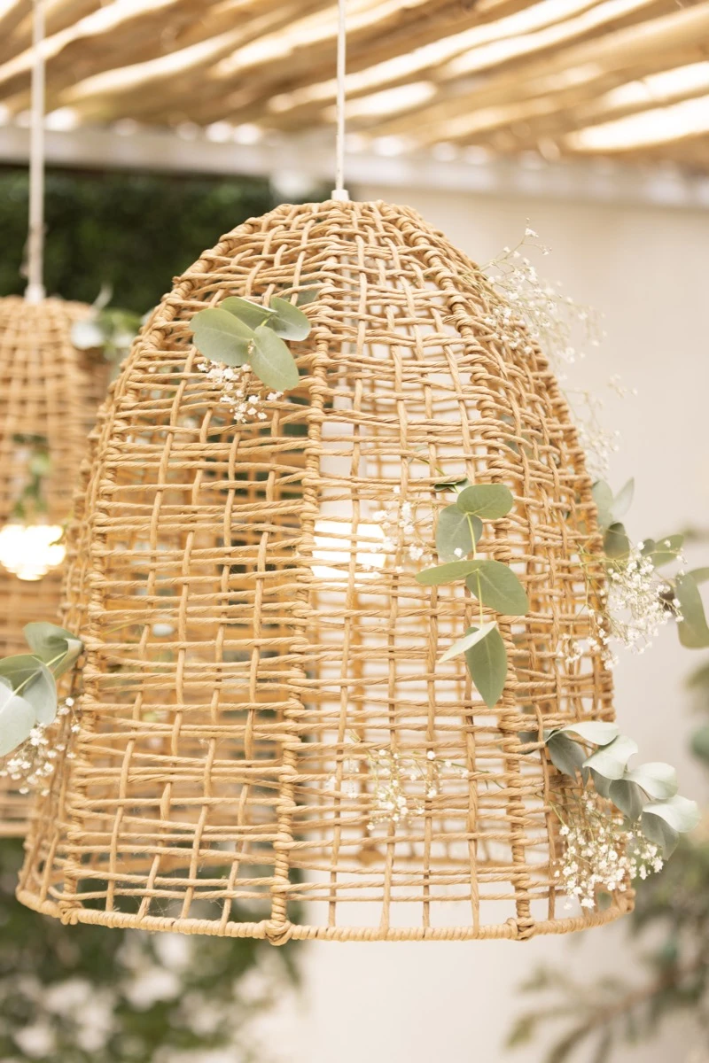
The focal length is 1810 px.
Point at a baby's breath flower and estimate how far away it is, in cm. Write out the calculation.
Pixel: (600, 851)
Opposite edges: (555, 809), (627, 887)
Size in pixels = sqrt((627 - 555)^2 + (887 - 809)^2) = 106 px
Actual size: about 7.4 cm
Distance from the camera = focal length * actual size / size in pixels = 1810 * 7.4 / 106 = 126.4 cm
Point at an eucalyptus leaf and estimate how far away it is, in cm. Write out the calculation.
Pixel: (488, 666)
Opposite edges: (489, 708), (492, 626)
Size in pixels = sqrt((492 - 489)^2 + (708 - 626)^2) = 82 px
Actual size: about 5.3 cm
Distance from the camera = focal length * actual size / size in pixels = 1810 * 5.3 / 82 = 117.0 cm
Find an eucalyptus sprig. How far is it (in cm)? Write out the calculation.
Pixel: (478, 579)
Opposite edges: (464, 479), (490, 707)
Size in pixels = sqrt((490 - 464)^2 + (707 - 479)^2) = 229 px
Actual size: about 15.0 cm
Distance from the camera = focal length * actual size / size in pixels = 1810 * 15.0 / 229 = 118.6 cm
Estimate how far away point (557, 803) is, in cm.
128.7
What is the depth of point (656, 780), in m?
1.251
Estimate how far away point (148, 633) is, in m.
1.294
